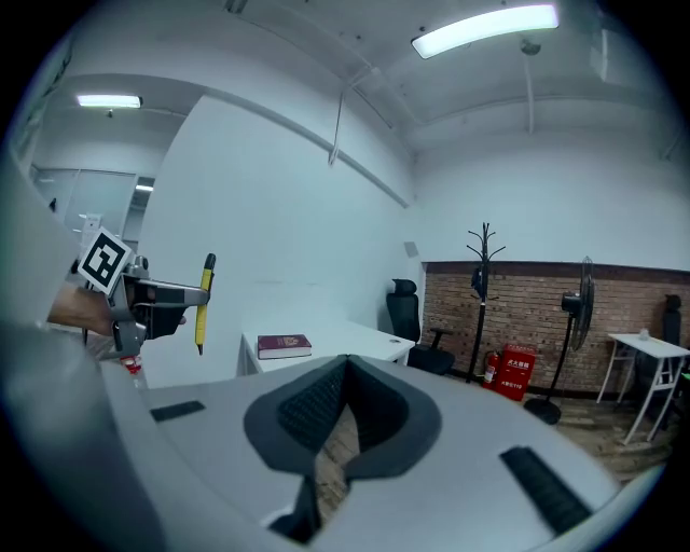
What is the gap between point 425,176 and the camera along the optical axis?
6.793ft

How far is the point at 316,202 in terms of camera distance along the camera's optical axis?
1.142m

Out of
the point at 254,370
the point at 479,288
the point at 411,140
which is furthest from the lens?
the point at 411,140

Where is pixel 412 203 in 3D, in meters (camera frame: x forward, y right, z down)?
(2.095, 0.918, -1.018)

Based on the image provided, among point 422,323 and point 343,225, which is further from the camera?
point 422,323

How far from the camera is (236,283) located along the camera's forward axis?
805mm

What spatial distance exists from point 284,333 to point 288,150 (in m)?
1.228

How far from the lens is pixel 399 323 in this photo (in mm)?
1575

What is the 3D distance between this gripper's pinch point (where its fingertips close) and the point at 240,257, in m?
0.934

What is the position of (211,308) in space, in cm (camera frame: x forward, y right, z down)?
(71.2, -71.7, 17.7)

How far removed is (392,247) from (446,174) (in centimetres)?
135.7

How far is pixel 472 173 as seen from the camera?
1.581 meters

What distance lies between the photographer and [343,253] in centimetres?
133.9

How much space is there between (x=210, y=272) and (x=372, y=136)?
2.070 m

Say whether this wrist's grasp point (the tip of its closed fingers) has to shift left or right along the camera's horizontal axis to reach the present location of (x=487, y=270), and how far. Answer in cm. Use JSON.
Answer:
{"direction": "right", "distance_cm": 136.6}

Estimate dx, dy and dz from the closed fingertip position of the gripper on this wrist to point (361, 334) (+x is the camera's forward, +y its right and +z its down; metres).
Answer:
(0.936, 0.104, 0.339)

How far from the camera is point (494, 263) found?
1519 millimetres

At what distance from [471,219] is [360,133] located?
5.224 ft

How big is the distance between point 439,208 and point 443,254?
25.11 inches

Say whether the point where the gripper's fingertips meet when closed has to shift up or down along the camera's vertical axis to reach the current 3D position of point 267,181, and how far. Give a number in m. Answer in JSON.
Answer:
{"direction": "up", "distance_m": 0.646}

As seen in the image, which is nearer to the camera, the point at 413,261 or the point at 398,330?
the point at 398,330

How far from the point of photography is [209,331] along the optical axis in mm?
699

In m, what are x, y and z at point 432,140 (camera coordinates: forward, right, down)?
(1.813, 1.252, -1.971)

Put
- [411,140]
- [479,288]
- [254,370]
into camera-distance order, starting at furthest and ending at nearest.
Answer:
[411,140], [479,288], [254,370]

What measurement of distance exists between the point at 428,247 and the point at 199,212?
2.302m

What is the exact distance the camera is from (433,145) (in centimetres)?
188.8

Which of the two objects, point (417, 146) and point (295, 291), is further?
point (417, 146)
